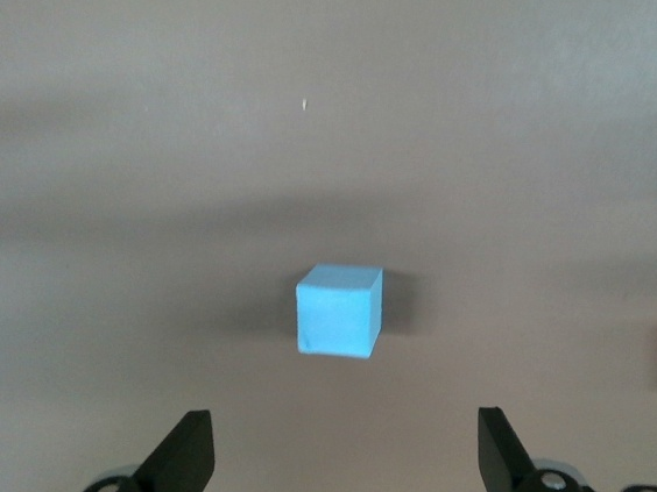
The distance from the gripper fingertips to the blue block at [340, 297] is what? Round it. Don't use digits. Nineteen centimetres
